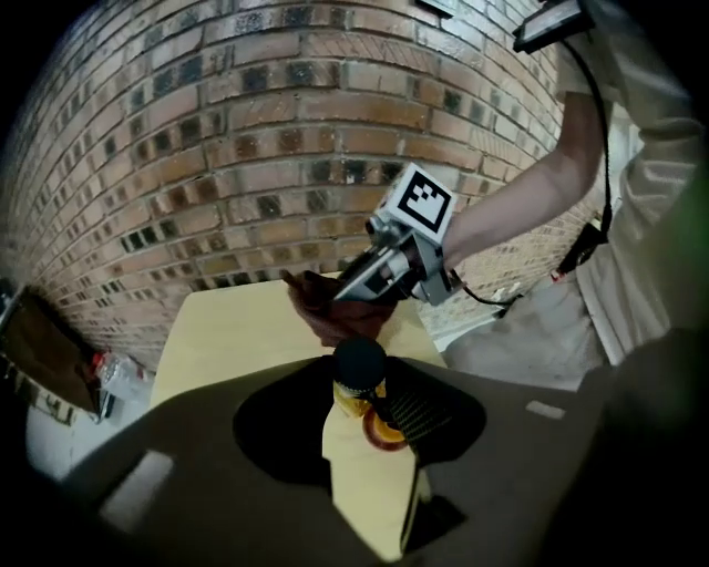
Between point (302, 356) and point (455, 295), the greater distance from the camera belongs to point (455, 295).
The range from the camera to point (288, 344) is 30.0 cm.
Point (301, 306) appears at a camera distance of 15.2 cm.
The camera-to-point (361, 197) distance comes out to 34.2 cm.
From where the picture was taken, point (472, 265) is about 63.1 cm away.
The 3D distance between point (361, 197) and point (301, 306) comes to 28.6 cm.
